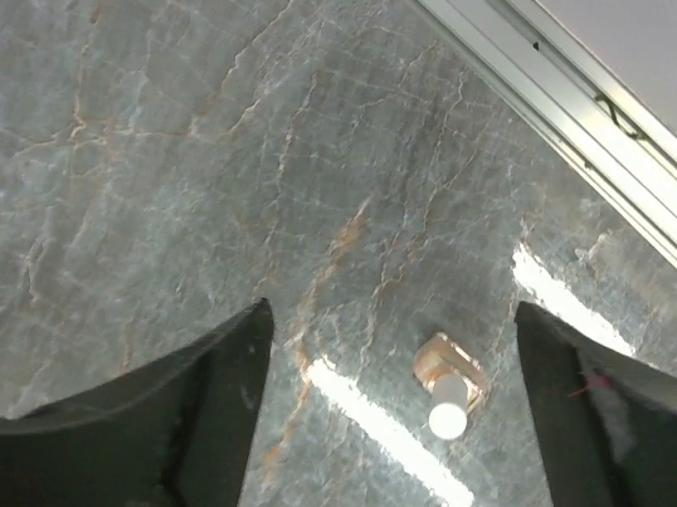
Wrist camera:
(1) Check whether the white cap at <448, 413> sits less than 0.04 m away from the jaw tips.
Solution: no
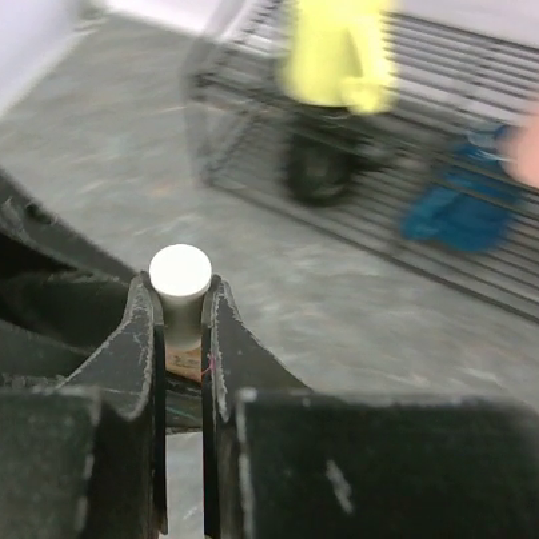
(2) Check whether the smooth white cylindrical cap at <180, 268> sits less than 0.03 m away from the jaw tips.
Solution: yes
